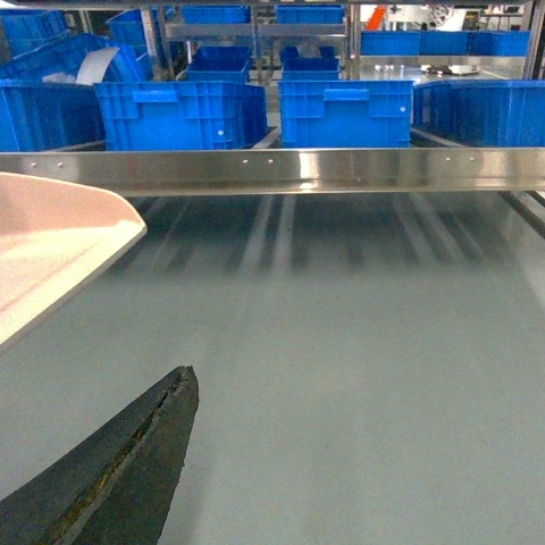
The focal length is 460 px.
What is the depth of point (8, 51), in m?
1.59
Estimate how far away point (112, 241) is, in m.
0.34
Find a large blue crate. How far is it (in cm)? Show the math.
Pixel: (63, 56)
Opposite edges: (69, 73), (70, 36)
Size in the image = √((70 - 69)² + (73 - 36)²) = 37 px
Real size ≈ 11.2 cm
Depth = focal length · real size / size in the image = 460 · 11.2 / 37 = 139.2 cm
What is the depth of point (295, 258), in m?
1.40
